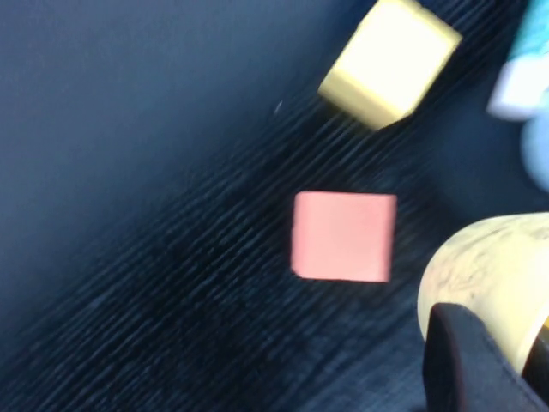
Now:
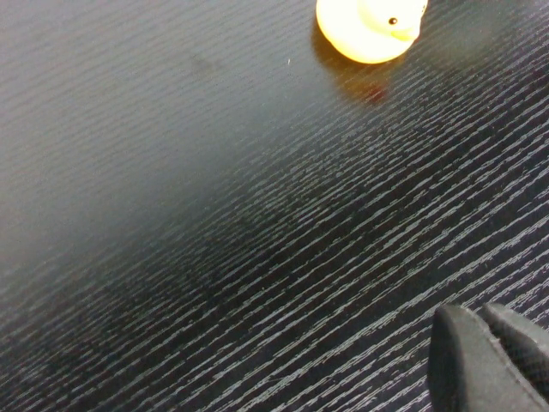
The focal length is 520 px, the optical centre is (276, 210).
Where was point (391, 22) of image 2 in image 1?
out of view
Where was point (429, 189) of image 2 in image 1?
out of view
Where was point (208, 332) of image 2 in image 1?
out of view
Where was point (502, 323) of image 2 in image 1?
on the gripper
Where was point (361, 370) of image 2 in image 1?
out of view
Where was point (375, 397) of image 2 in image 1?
out of view
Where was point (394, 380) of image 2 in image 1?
out of view
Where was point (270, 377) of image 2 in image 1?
out of view
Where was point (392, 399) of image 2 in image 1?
out of view
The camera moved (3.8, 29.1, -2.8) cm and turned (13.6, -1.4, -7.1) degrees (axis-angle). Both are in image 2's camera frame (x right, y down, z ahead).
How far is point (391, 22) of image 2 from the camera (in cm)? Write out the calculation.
Same point in image 1: out of view, so can't triangulate
Estimated depth ≈ 22.0 cm
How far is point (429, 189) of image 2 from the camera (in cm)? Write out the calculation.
Same point in image 1: out of view, so can't triangulate
Estimated depth ≈ 23.0 cm
